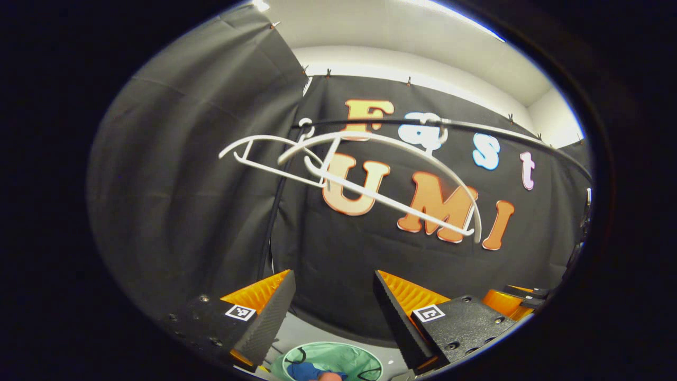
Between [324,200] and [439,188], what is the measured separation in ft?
1.84

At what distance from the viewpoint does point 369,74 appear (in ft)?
2.88

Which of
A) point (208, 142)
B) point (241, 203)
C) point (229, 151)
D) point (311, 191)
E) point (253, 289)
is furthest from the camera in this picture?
point (311, 191)

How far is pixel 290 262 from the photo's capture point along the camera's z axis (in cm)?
90.5

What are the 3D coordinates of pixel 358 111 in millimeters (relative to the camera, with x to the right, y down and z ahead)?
(113, -495, 813)

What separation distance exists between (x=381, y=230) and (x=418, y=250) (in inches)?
8.68

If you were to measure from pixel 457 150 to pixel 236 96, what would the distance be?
103.6 cm

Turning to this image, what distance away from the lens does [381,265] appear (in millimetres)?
751

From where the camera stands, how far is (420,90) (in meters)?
0.74

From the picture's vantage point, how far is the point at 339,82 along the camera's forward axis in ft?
2.90

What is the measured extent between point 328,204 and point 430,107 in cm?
82.0

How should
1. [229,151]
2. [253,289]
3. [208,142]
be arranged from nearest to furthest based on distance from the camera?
[253,289]
[208,142]
[229,151]

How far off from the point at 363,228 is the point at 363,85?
0.94m

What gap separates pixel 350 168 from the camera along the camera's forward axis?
30.76 inches

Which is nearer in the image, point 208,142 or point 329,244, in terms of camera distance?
point 208,142

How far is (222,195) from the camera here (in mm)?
592

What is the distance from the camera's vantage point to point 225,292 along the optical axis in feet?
2.03

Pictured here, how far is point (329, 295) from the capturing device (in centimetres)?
81.9

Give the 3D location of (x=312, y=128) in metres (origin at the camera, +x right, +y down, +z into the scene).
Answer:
(-0.072, -0.207, 0.444)

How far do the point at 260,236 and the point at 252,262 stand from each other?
0.20 meters

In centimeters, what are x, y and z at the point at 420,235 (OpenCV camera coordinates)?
(39.1, 22.7, 71.0)

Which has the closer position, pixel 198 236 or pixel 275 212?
pixel 198 236

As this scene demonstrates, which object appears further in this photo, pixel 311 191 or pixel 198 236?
pixel 311 191
